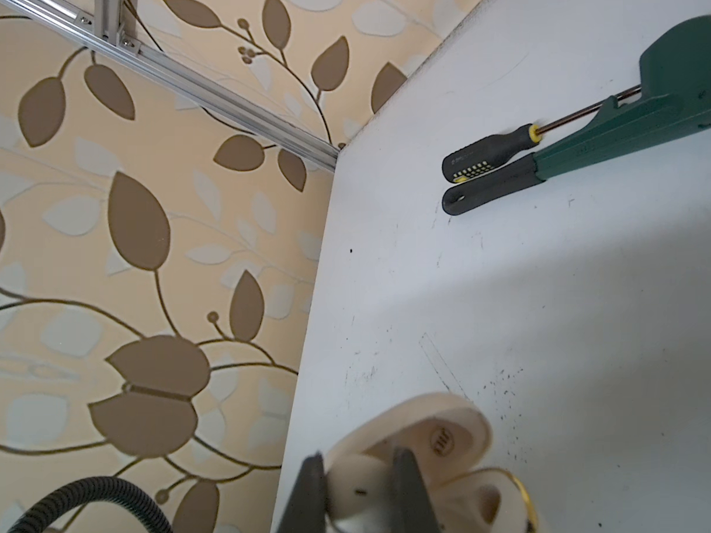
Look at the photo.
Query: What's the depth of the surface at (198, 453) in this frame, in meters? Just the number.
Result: 0.568
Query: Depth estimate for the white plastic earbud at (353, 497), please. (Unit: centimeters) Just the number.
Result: 8.3
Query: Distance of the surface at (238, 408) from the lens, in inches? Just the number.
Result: 24.0
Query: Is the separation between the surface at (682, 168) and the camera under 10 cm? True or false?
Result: false
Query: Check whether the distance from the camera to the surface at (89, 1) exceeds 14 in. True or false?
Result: true
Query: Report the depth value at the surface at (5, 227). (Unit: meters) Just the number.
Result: 0.503
